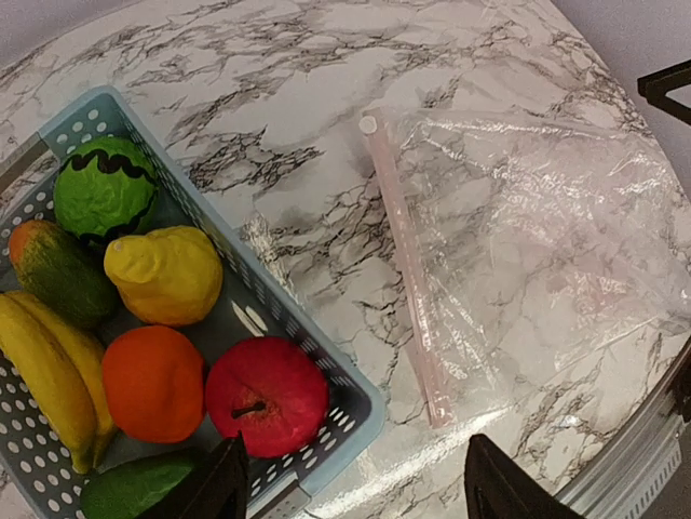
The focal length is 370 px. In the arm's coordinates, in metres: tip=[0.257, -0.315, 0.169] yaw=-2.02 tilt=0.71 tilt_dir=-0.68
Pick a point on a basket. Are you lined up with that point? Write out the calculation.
Basket: at (253, 307)
Going straight down, the gripper lands at: (321, 409)
Gap right in the picture ≈ -0.044 m
Gap up in the picture ≈ 0.065 m
Picture right, in the arm's axes = (cos(yaw), sin(yaw)) = (cos(-2.02), sin(-2.02)) = (-0.434, -0.901)
Picture up, in the arm's axes = (-sin(yaw), cos(yaw)) = (0.901, -0.434)
Move = gap right × picture right + gap up × picture up = -0.044 × (-0.434, -0.901) + 0.065 × (0.901, -0.434) = (0.078, 0.011) m
Goal = tip + move = (0.257, -0.315) + (0.078, 0.011) = (0.335, -0.304) m
Distance to move = √(0.078² + 0.011²) = 0.079 m
Lined up (within 0.02 m)? 0.079 ≥ 0.02, so no
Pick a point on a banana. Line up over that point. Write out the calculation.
Banana: at (54, 381)
Going straight down, the gripper lands at: (321, 409)
Gap right in the picture ≈ -0.168 m
Gap up in the picture ≈ 0.005 m
Picture right, in the arm's axes = (cos(yaw), sin(yaw)) = (cos(-2.02), sin(-2.02)) = (-0.434, -0.901)
Picture up, in the arm's axes = (-sin(yaw), cos(yaw)) = (0.901, -0.434)
Move = gap right × picture right + gap up × picture up = -0.168 × (-0.434, -0.901) + 0.005 × (0.901, -0.434) = (0.077, 0.149) m
Goal = tip + move = (0.257, -0.315) + (0.077, 0.149) = (0.334, -0.166) m
Distance to move = √(0.077² + 0.149²) = 0.168 m
Lined up to begin with (within 0.02 m)? 0.168 ≥ 0.02, so no
